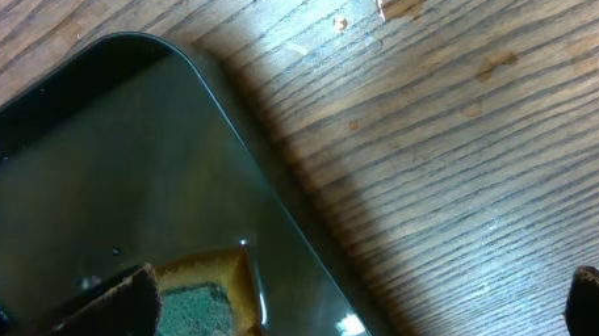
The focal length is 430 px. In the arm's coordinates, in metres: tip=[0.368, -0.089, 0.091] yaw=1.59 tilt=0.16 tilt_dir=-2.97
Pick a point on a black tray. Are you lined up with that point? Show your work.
Black tray: at (76, 147)
Going straight down, the gripper lands at: (367, 153)
Offset right in the image ≈ -0.132 m
Offset up in the image ≈ 0.001 m
Image right, in the arm's axes = (cos(yaw), sin(yaw)) = (cos(1.59), sin(1.59)) = (-0.019, 1.000)
Image up, in the arm's axes = (-sin(yaw), cos(yaw)) = (-1.000, -0.019)
Move = offset right × image right + offset up × image up = -0.132 × (-0.019, 1.000) + 0.001 × (-1.000, -0.019) = (0.002, -0.132) m
Goal = tip + move = (0.368, -0.089) + (0.002, -0.132) = (0.370, -0.221) m
Length of the move = √(0.002² + (-0.132)²) = 0.132 m
Lined up (within 0.02 m)? 0.132 ≥ 0.02, so no
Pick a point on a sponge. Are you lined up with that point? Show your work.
Sponge: at (201, 311)
Going straight down, the gripper lands at: (367, 153)
Offset right in the image ≈ -0.071 m
Offset up in the image ≈ -0.066 m
Image right, in the arm's axes = (cos(yaw), sin(yaw)) = (cos(1.59), sin(1.59)) = (-0.019, 1.000)
Image up, in the arm's axes = (-sin(yaw), cos(yaw)) = (-1.000, -0.019)
Move = offset right × image right + offset up × image up = -0.071 × (-0.019, 1.000) + (-0.066) × (-1.000, -0.019) = (0.067, -0.070) m
Goal = tip + move = (0.368, -0.089) + (0.067, -0.070) = (0.435, -0.159) m
Length of the move = √(0.067² + (-0.070)²) = 0.097 m
Lined up (within 0.02 m)? 0.097 ≥ 0.02, so no
